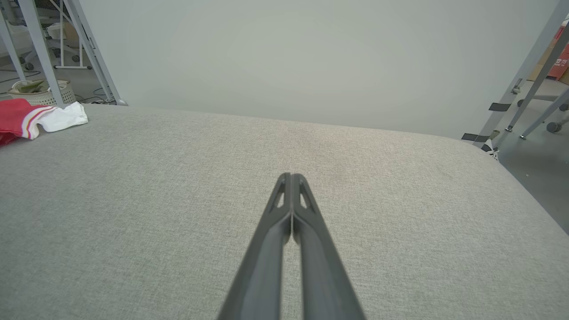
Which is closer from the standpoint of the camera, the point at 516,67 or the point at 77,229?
the point at 77,229

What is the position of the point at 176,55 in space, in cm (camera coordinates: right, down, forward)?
(-31.5, -30.6, 63.2)

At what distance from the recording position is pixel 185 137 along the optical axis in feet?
1.249

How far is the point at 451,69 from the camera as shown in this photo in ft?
1.627

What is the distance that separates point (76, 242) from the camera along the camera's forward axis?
0.732 ft

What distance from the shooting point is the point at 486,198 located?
0.986 ft

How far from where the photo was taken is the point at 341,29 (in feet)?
1.631

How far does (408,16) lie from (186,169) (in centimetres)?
54.0

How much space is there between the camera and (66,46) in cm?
193.5

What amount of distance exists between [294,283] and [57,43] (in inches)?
124.71

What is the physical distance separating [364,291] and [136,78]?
2.851ft

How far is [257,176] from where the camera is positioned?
30.5 centimetres

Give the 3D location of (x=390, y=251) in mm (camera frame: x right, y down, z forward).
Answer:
(113, 98, 228)

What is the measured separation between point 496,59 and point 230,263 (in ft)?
2.197

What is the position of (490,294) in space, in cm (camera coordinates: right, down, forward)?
(20.1, 13.2, 19.9)

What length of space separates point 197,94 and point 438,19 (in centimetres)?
66.2

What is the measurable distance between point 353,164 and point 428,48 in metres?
0.368

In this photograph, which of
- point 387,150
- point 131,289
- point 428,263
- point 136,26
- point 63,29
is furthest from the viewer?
point 63,29

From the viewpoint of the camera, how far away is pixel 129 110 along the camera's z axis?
18.92 inches

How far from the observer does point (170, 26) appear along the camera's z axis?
583 millimetres

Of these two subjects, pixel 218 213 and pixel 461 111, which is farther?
pixel 461 111

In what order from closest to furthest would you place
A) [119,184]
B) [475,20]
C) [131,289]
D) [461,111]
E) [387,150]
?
1. [131,289]
2. [119,184]
3. [387,150]
4. [475,20]
5. [461,111]

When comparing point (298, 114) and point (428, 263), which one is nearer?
point (428, 263)
